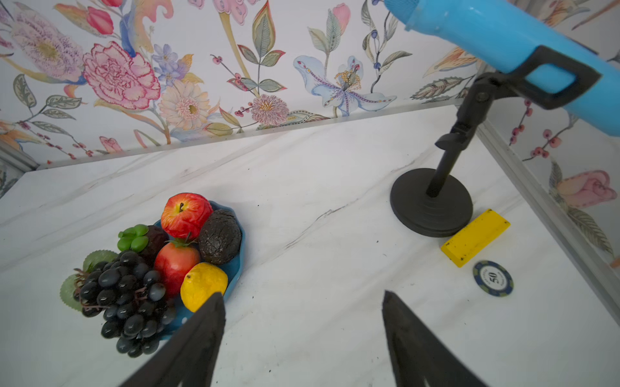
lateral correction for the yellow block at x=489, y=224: right
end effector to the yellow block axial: 0.180 metres
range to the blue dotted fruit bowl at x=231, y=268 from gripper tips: 0.262 metres
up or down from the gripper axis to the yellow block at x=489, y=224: down
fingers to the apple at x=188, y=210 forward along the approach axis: 0.211 metres
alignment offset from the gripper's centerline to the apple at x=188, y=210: 0.173 metres left and 0.088 metres down
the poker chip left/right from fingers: 0.237 metres right
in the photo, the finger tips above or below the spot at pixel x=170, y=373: above
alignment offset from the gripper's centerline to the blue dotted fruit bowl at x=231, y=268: 0.109 metres left and 0.161 metres down
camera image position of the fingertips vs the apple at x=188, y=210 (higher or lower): lower
